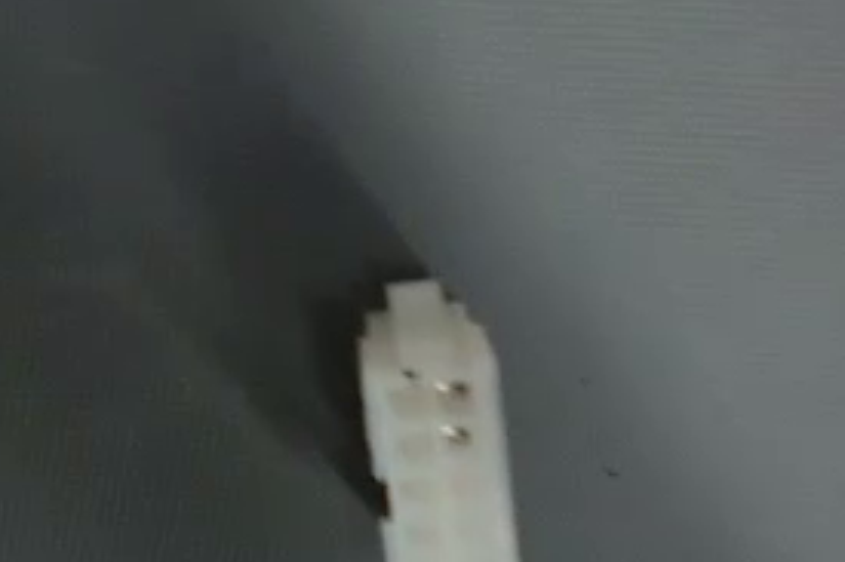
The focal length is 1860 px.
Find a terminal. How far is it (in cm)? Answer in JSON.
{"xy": [440, 459], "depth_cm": 16.8}
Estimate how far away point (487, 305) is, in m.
0.189
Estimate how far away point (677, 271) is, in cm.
18.9
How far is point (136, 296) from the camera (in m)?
0.186
